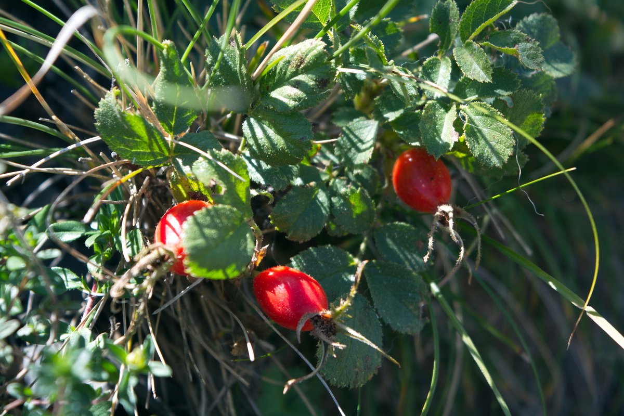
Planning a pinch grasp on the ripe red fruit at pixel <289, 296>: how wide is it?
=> 1.4cm
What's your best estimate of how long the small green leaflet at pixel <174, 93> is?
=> 2.3cm
